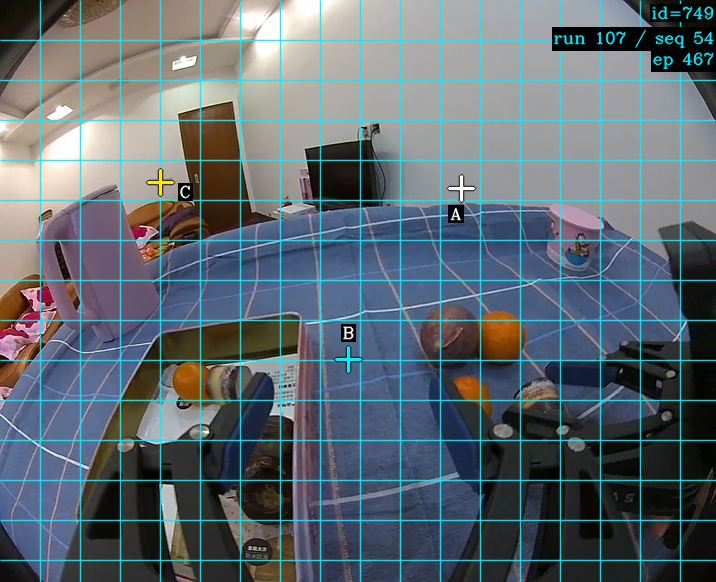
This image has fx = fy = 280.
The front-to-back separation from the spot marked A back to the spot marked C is 1790 mm.
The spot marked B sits 233 mm from the camera.
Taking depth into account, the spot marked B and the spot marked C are 4314 mm apart.
